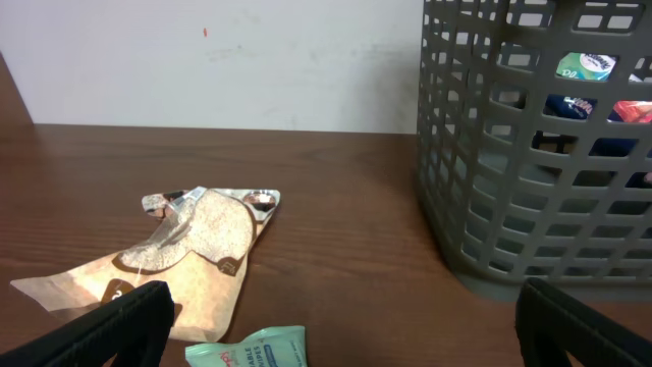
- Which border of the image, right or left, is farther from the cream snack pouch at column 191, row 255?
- right
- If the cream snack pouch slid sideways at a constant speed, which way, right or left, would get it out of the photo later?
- right
